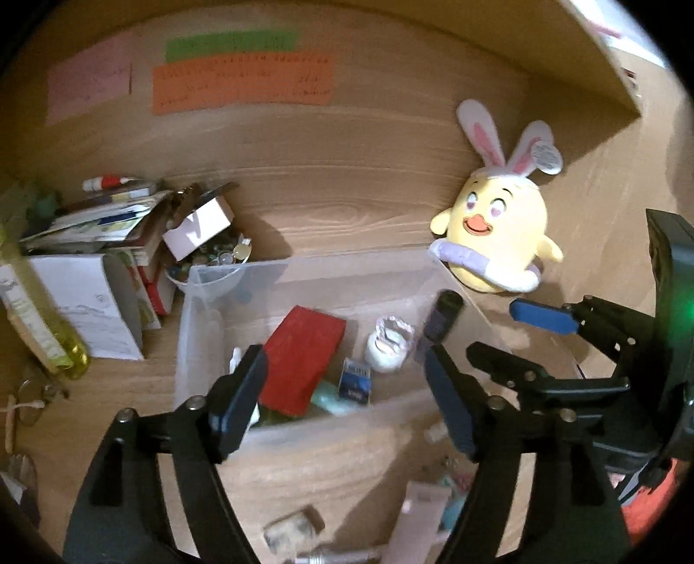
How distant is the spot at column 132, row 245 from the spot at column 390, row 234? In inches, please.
13.8
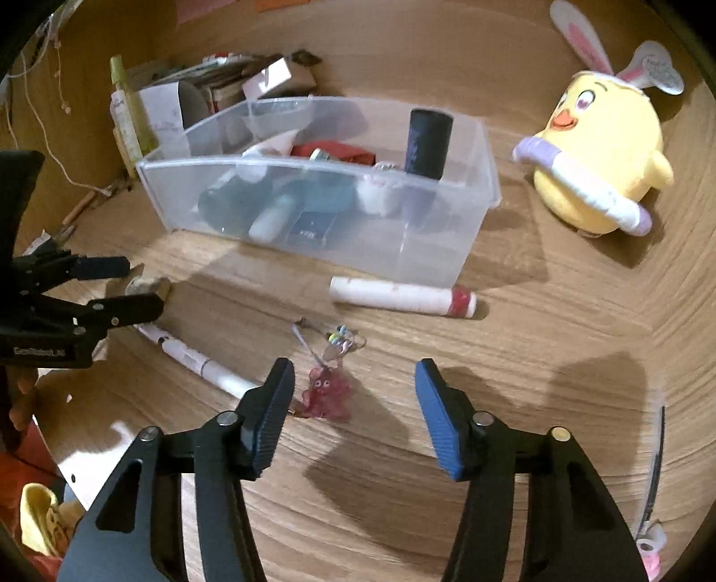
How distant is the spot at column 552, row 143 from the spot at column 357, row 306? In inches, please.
8.8
